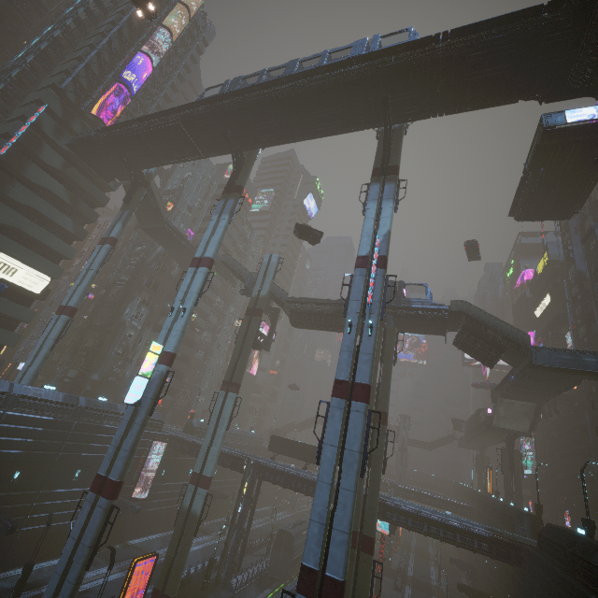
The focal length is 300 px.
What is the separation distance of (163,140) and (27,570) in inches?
1562

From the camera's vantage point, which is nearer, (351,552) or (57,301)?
(351,552)

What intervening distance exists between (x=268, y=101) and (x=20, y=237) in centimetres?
3270

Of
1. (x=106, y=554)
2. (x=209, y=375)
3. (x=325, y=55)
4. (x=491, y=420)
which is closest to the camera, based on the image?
(x=325, y=55)

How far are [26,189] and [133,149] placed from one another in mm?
12716

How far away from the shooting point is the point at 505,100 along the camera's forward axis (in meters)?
22.2

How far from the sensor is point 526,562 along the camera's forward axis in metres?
23.7

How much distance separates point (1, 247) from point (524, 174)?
53.9 meters

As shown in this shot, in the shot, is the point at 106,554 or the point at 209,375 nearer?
the point at 106,554

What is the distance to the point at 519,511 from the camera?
2944 cm

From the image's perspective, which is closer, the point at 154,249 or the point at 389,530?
the point at 389,530

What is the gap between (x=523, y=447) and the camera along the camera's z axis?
6006 centimetres

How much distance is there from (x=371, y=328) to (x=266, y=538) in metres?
43.8

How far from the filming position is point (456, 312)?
29.8 metres

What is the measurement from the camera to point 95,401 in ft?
105

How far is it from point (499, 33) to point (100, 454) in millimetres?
49507

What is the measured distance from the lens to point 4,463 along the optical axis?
24.7 meters

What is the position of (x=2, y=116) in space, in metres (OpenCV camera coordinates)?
(-36.71, -22.60, 37.00)

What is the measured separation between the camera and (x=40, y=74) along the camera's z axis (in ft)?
132

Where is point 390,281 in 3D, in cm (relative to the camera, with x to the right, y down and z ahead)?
(1016, -193, 3334)

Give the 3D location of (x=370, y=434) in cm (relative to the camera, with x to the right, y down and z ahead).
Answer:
(623, 1184, 2605)

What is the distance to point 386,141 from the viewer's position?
2497cm

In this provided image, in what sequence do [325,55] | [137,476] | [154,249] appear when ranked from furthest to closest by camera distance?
[154,249], [137,476], [325,55]
